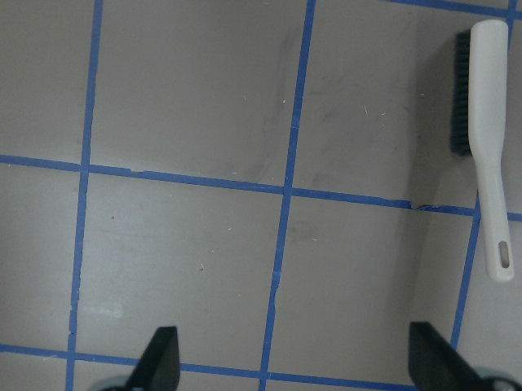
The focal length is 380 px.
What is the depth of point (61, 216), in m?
0.460
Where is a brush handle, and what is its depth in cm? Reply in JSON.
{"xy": [493, 220], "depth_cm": 39.2}
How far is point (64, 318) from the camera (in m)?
0.475
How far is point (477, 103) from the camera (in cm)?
40.4
